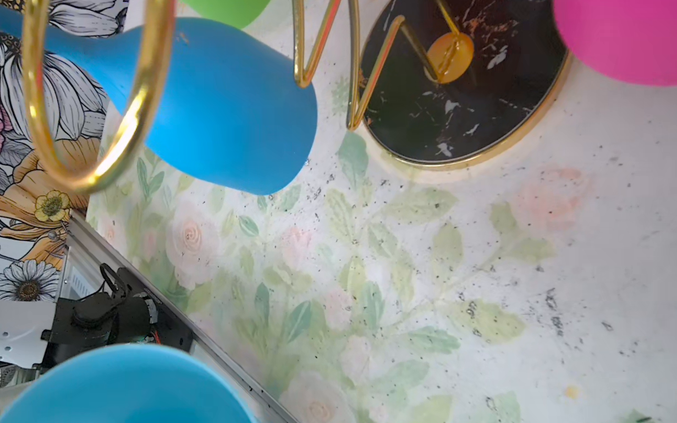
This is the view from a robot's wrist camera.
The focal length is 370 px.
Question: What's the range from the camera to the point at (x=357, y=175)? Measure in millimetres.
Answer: 373 mm

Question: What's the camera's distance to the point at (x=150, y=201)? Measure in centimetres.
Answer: 53.1 cm

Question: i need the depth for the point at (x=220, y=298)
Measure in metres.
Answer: 0.446 m

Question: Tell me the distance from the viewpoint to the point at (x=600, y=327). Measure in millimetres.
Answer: 279 mm

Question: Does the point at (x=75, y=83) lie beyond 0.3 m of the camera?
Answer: yes

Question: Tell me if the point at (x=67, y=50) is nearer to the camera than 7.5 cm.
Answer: no

